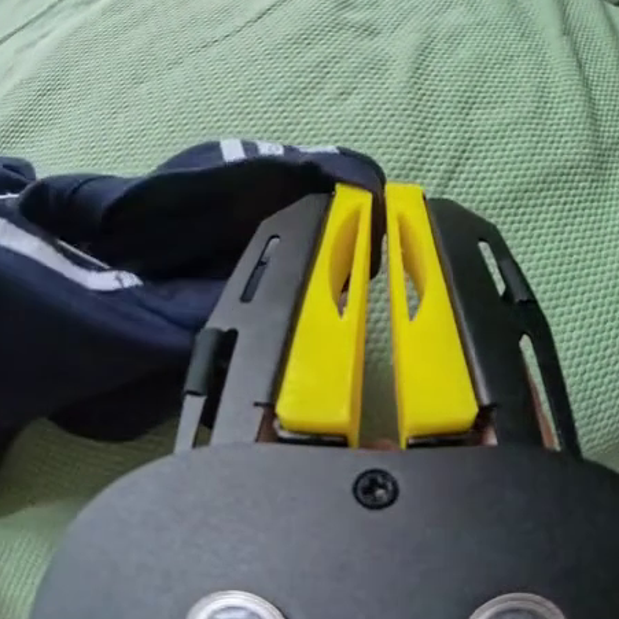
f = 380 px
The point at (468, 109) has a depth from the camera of 27.3 cm.
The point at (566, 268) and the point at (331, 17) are 32.5 cm apart.
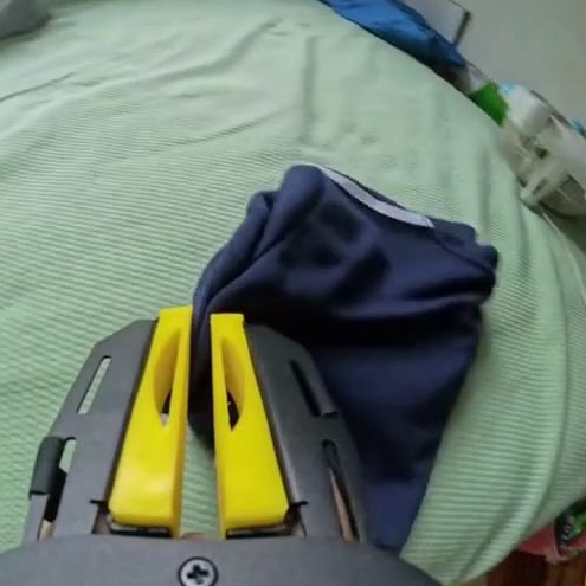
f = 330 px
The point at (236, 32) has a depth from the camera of 59.2 cm.
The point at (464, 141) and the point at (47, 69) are 77.8 cm apart.
